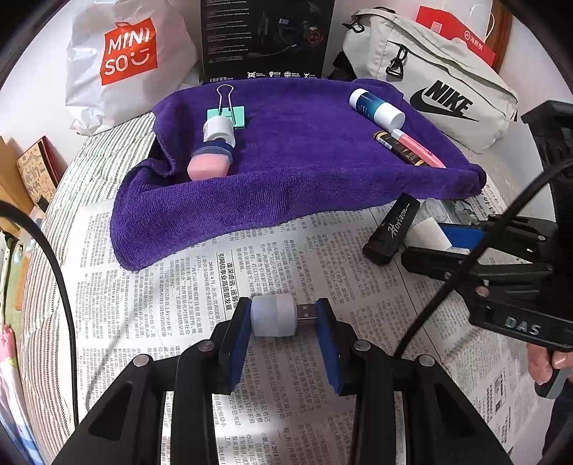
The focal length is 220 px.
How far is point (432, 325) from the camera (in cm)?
12.1
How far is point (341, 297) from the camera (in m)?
0.133
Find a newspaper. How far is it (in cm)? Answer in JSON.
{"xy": [201, 286], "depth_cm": 13.0}
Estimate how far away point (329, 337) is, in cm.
8.7
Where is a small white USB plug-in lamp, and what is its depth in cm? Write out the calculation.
Pixel: (272, 317)
Opposite edges: (283, 293), (283, 337)
Span in pixels = 337 - 293 = 44 px
Physical span ≈ 2.3 cm
Depth = focal length * physical span / span in pixels = 220 * 2.3 / 44 = 11.5 cm
